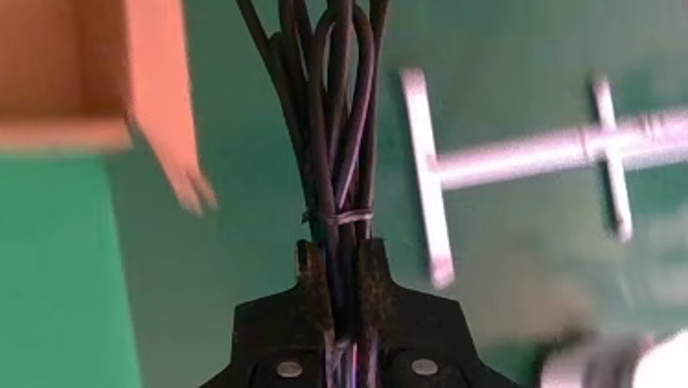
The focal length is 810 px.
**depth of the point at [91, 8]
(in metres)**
The camera is 0.514 metres from the point at [91, 8].

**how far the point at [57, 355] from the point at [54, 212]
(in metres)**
I'd say 0.088 metres.

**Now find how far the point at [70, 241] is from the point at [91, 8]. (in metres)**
roughly 0.151 metres

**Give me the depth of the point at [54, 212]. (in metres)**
Close to 0.487 metres.

